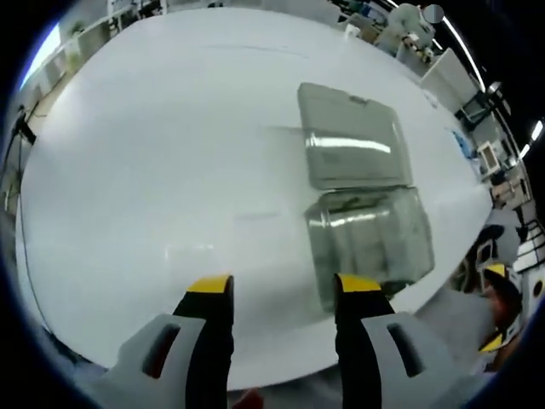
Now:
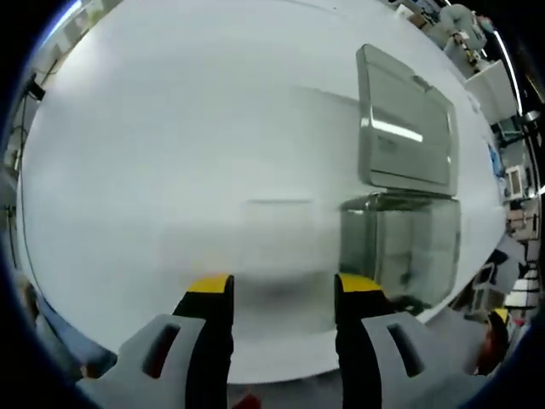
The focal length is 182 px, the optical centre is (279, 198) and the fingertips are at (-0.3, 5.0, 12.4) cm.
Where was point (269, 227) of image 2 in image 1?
[252, 238]
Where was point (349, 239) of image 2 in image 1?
[316, 238]
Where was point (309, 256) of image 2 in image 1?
[288, 257]
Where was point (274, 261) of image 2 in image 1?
[260, 265]
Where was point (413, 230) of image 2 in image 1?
[378, 222]
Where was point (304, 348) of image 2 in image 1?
[302, 344]
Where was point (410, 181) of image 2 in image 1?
[363, 182]
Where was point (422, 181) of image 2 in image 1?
[375, 179]
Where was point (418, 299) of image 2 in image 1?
[401, 279]
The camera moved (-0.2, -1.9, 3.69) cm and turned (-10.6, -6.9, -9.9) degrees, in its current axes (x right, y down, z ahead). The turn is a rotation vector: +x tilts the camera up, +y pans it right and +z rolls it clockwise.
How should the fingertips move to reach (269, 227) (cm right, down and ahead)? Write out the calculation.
Match in image 1: (252, 238)
Lens distortion: small
Corrected for the turn = (252, 238) rotated by (10.6, 6.9, 9.9) degrees = (271, 200)
Shift in y = 200 - 227 = -27 px
Pixels from centre = 200 - 198 = 2 px
Depth = (focal length × move down - pixels from centre × move ahead) / shift = (182 × (-1.9) - 2 × 3.69) / (-27) = (-345.8 - 7.38) / (-27) = -353.18 / (-27) = 13.1 cm
Right of the camera = (x - centre x) × depth / focal length = (269 - 279) × 13.1 / 182 = -0.7 cm
Down from the camera = (y - centre y) × depth / focal length = (227 - 198) × 13.1 / 182 = 2.1 cm
Offset = (right, down, depth) - fingertips = (-0.7, 2.1, 13.1) - (-0.3, 5.0, 12.4) = (-0.4, -2.9, 0.7) cm
If I closed now, would that point be between the fingertips? no
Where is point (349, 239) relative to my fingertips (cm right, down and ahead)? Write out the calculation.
Match in image 1: (316, 238)
Lens distortion: small
Corrected for the turn = (316, 238) rotated by (10.6, 6.9, 9.9) degrees = (333, 212)
Shift in y = 212 - 239 = -27 px
Pixels from centre = 212 - 198 = 14 px
Depth = (focal length × move down - pixels from centre × move ahead) / shift = (182 × (-1.9) - 14 × 3.69) / (-27) = (-345.8 - 51.66) / (-27) = -397.46 / (-27) = 14.7 cm
Right of the camera ≈ 6.1 cm
Down from the camera ≈ 3.5 cm
Offset = (right, down, depth) - fingertips = (6.1, 3.5, 14.7) - (-0.3, 5.0, 12.4) = (6.4, -1.5, 2.3) cm
If I closed now, would that point be between the fingertips? no
